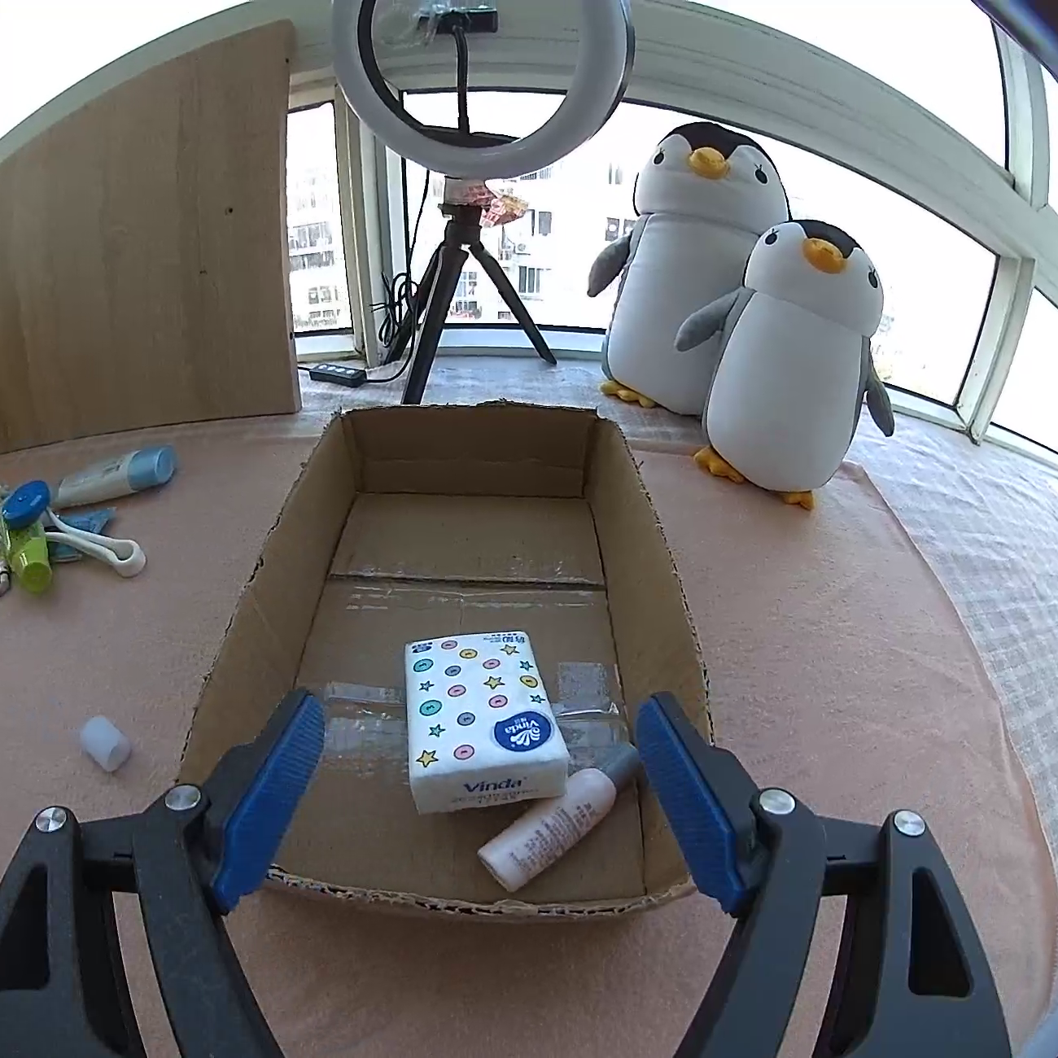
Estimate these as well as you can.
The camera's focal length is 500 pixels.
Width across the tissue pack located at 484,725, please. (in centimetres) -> The tissue pack located at 484,725: about 5.3 centimetres.
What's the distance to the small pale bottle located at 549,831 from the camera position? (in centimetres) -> About 15.6 centimetres from the camera.
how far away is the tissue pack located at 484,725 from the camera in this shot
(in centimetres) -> 17.5 centimetres from the camera.
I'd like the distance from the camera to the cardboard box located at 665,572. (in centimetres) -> Somewhere near 19.9 centimetres.
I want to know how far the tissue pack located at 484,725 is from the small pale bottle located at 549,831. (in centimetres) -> Close to 4.5 centimetres.
